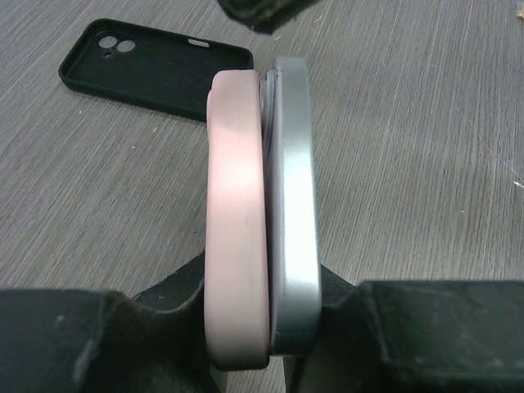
Figure out whether the dark phone case at (x=164, y=75) lies left or right of the hand. Reply in plain English.
To center on the dark phone case at (x=164, y=75), the arm must translate left.

Determine the axial distance between the fingertips and the dark phone case at (x=164, y=75). In centimetres, please. Reply in plain English.
The fingertips would draw even with the dark phone case at (x=164, y=75) after a forward move of 16.9 cm.

How far does the pink case at (x=235, y=284) sit to either side of the jaws, in centimetres? Reply in plain English.
The left/right displacement of the pink case at (x=235, y=284) relative to the tool tip is 0.3 cm left.

